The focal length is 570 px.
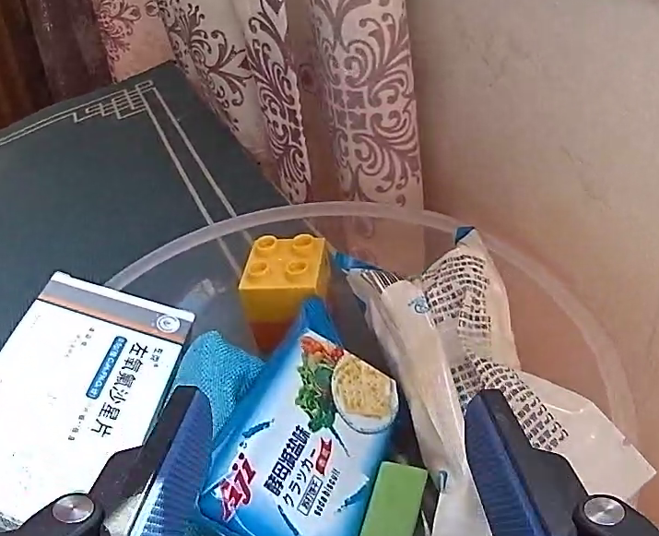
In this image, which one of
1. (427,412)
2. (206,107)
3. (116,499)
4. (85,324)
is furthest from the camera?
(206,107)

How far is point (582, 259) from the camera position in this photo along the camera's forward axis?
0.738 ft

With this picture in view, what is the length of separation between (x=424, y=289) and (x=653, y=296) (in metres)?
0.090

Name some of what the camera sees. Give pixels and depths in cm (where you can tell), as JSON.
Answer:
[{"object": "yellow brick", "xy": [284, 272], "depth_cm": 22.7}, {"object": "white medicine box", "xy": [58, 392], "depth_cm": 17.3}, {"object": "white wrapper", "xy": [464, 327], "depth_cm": 18.7}, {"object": "blue cracker packet", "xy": [307, 457], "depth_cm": 15.7}, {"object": "clear plastic bowl", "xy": [602, 355]}, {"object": "blue cloth", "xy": [215, 383]}]

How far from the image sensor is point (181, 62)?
51.6 centimetres

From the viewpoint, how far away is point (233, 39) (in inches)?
13.56

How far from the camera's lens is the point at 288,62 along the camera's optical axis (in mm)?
269

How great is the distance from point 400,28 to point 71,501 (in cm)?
23.5

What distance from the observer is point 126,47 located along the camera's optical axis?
65.6cm

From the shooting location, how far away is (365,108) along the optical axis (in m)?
0.264

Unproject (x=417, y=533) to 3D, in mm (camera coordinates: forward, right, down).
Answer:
(151, 25, 77)

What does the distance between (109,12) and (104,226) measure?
17.01 inches

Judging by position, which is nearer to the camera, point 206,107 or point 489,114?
point 489,114

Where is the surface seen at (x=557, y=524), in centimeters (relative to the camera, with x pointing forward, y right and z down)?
(7.5, 3.4, 3.9)

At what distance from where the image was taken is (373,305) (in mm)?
211

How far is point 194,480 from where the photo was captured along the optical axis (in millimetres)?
101

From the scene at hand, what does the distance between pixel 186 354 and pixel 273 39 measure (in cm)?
16.4

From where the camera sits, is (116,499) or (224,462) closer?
(116,499)
